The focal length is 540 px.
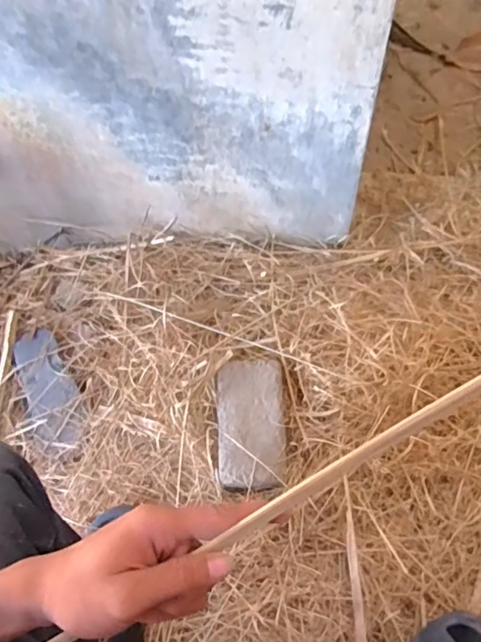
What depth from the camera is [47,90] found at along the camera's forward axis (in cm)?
84.8

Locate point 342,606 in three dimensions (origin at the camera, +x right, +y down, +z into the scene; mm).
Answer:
(148, 412, 714)

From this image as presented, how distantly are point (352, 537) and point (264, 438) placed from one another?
0.655ft

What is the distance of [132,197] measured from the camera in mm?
1019

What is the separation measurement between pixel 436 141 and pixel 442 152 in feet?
0.130

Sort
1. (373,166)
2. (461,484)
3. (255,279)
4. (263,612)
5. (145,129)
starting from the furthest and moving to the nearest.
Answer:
1. (373,166)
2. (255,279)
3. (145,129)
4. (461,484)
5. (263,612)

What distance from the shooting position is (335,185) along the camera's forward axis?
948mm

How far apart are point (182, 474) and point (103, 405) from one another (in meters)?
0.192

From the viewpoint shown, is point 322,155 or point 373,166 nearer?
point 322,155

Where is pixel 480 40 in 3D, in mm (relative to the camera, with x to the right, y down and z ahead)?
(571, -644, 1421)

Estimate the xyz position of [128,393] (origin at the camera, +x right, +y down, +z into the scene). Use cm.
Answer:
(-18.6, 12.6, 89.8)

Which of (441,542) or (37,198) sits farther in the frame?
(37,198)

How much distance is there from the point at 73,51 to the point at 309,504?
0.699m

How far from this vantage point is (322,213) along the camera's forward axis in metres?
1.013

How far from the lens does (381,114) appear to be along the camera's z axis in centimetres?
133.0

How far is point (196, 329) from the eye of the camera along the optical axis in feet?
3.197

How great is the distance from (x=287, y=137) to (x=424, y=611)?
734 millimetres

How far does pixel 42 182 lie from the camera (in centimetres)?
100.5

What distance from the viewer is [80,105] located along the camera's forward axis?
86.0cm

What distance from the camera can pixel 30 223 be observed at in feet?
3.622

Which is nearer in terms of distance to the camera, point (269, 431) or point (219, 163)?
point (269, 431)

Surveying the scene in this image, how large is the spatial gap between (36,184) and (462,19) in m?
1.131

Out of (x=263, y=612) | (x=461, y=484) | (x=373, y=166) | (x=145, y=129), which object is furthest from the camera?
(x=373, y=166)
